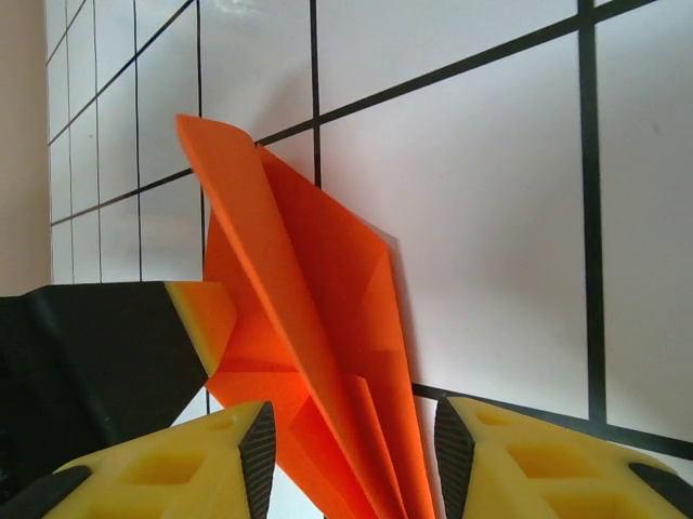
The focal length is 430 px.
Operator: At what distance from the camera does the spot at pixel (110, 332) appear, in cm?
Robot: Around 12.5 centimetres.
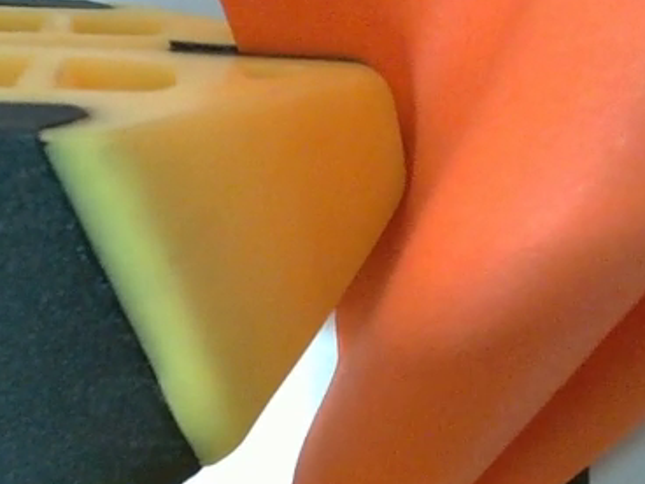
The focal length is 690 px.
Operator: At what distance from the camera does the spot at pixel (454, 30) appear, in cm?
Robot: Around 7.0 centimetres.
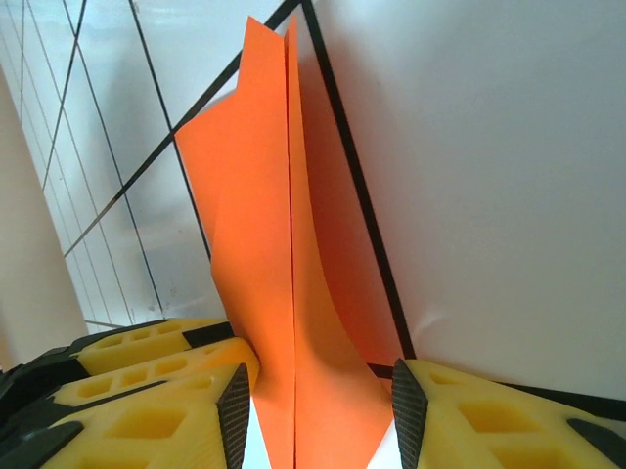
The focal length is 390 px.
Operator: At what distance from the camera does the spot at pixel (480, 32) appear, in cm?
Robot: Around 6.6 centimetres.
